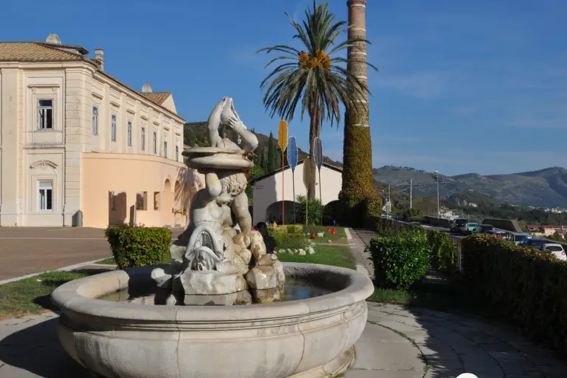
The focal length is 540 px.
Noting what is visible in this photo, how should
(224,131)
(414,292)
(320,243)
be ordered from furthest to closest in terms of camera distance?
(320,243) → (414,292) → (224,131)

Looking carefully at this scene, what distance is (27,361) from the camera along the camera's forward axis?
6.19 metres

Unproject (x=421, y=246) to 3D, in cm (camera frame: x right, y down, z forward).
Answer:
(292, 123, 1143)

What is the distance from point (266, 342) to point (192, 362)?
0.65 meters

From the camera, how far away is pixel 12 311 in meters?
8.93

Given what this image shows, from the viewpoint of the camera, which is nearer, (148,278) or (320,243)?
(148,278)

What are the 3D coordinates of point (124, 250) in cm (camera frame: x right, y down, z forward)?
(-352, 136, 1191)

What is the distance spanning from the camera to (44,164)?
30926 millimetres

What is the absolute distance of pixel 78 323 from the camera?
5.15 m

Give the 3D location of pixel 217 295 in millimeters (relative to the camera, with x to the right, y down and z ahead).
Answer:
(-713, 1140, 5780)

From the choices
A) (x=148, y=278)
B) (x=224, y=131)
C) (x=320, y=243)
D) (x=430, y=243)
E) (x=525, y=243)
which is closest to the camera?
(x=224, y=131)

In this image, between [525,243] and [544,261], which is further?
[525,243]

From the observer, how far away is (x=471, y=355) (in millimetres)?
6612

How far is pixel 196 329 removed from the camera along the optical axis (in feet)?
15.2

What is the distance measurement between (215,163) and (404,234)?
7034mm

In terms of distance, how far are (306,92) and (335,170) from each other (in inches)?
418

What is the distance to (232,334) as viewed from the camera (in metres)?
4.67

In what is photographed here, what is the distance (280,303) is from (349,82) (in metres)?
32.6

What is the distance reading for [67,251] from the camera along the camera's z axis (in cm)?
1900

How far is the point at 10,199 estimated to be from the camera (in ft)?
99.9

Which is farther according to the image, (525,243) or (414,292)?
(525,243)

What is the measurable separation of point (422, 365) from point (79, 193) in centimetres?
2767

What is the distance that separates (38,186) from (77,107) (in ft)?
16.6
